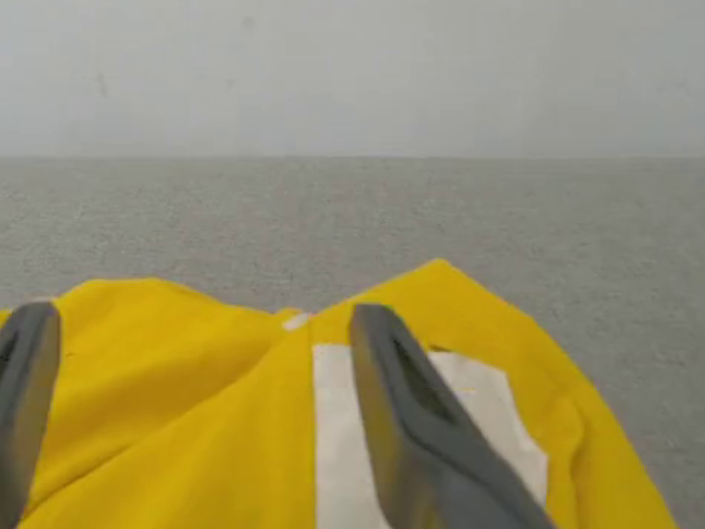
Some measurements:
Operator: Depth of the garment near [155, 502] from the viewer?
Robot: 19.0 centimeters
Operator: Let me know the depth of the point at [186, 219].
Robot: 37.6 centimeters
Operator: How much distance separates the camera from the point at [480, 373]?
Robot: 20.9 centimeters
Operator: Guess how far the point at [0, 152] is from the lens.
Robot: 61.2 centimeters
Operator: The point at [698, 219] is how far from the camera?
Robot: 39.9 centimeters
Operator: The point at [413, 75] is how far from the camera?
Robot: 57.3 centimeters
Operator: Work out whether the point at [517, 329] or the point at [532, 152] is the more distant one.
Robot: the point at [532, 152]
